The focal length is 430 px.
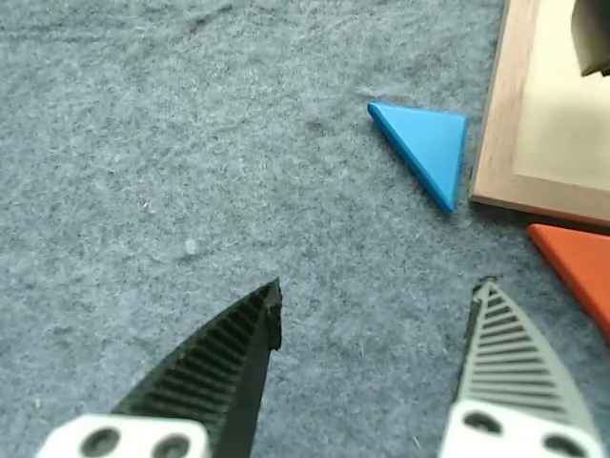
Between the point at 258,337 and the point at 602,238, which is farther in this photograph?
the point at 602,238

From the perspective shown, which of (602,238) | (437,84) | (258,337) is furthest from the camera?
(437,84)

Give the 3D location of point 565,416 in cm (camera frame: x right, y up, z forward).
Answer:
(4.5, -3.2, 7.4)

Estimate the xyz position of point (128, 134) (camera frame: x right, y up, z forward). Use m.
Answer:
(-0.070, 0.038, 0.173)

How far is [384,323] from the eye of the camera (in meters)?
0.147

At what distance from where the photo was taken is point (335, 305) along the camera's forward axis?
0.150 meters

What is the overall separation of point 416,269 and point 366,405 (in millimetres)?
49

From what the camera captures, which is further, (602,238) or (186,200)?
(186,200)

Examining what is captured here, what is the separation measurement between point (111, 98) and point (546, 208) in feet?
0.548

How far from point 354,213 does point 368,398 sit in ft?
0.207

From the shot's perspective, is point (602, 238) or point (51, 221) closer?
point (602, 238)

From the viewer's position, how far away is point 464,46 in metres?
0.158

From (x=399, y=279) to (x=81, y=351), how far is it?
0.120 meters

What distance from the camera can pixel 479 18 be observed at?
0.160 metres

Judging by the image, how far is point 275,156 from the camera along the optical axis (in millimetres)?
162

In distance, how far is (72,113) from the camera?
7.03 inches

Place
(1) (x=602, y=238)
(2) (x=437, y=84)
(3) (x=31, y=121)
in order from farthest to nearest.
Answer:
1. (3) (x=31, y=121)
2. (2) (x=437, y=84)
3. (1) (x=602, y=238)

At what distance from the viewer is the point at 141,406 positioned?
80mm

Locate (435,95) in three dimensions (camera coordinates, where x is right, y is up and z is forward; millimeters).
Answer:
(48, 49, 157)

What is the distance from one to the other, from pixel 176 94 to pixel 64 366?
112mm

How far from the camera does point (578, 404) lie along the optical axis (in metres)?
0.077

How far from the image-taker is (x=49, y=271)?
0.168 meters

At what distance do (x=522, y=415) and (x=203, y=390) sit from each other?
59 millimetres
